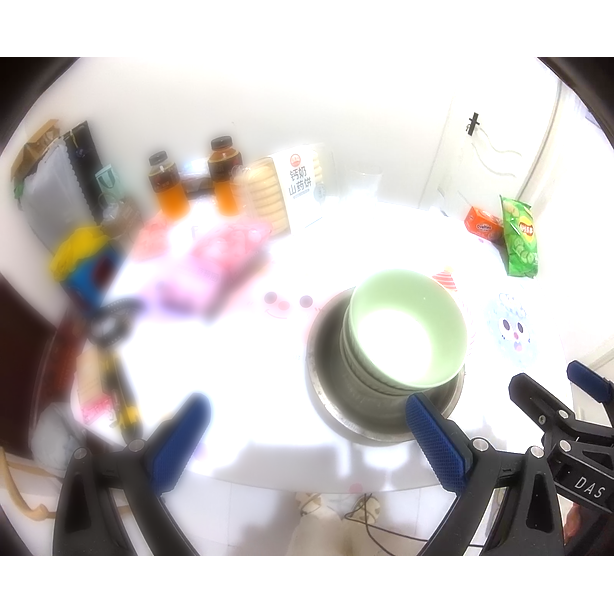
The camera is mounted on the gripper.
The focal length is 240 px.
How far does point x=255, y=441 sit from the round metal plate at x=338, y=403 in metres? 0.107 m
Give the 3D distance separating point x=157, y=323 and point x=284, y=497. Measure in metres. 0.812 m
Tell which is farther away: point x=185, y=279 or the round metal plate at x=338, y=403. point x=185, y=279
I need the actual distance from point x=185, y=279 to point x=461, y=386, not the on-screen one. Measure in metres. 0.366 m
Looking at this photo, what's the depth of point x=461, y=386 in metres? 0.223 m
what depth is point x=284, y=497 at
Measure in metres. 0.749 m
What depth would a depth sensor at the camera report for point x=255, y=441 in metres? 0.244 m
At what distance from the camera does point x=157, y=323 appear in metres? 0.314 m
